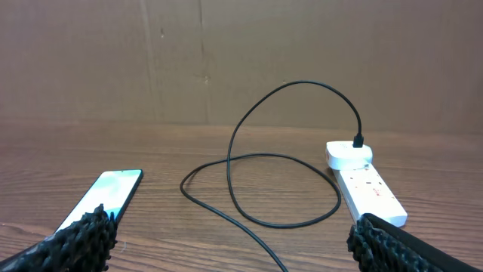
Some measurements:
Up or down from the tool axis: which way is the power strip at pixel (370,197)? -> down
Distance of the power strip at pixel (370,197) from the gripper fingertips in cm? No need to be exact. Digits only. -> 31
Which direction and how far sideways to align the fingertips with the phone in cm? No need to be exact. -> left 21
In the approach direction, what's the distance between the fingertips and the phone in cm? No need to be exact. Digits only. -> 25
